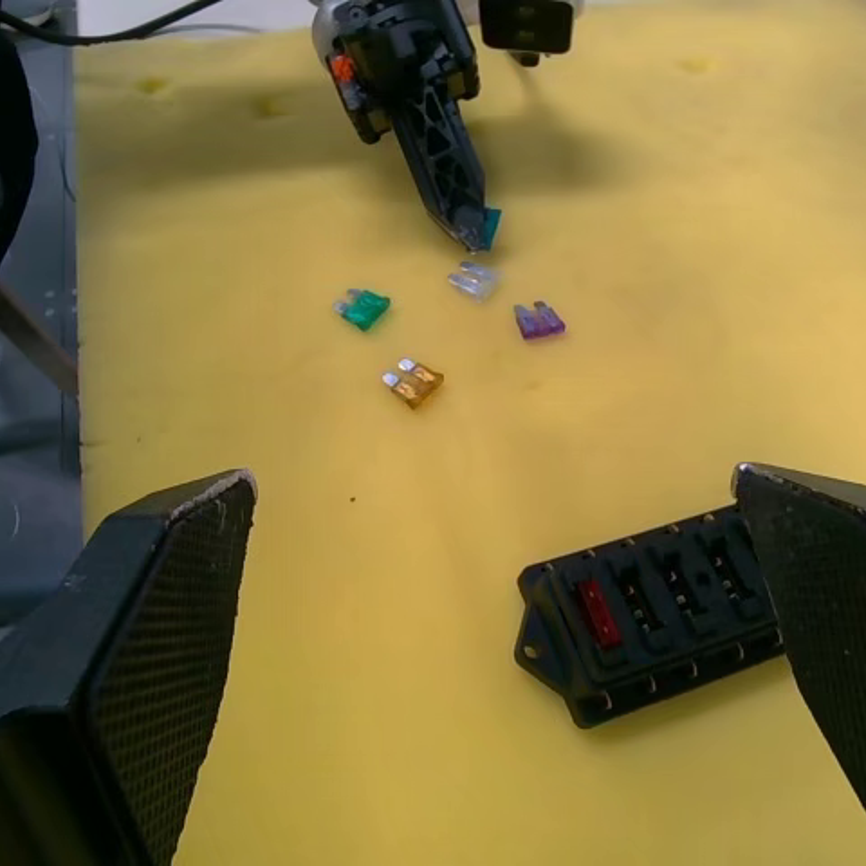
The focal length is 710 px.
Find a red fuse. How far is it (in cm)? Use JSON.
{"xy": [596, 612], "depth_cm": 20.0}
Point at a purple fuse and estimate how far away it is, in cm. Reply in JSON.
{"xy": [536, 323], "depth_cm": 29.9}
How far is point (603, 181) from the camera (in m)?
0.36
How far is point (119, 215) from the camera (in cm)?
31.5
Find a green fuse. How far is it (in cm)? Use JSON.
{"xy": [365, 309], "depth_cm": 29.3}
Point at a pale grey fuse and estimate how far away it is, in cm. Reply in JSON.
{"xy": [475, 278], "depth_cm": 31.2}
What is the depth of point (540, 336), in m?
0.30
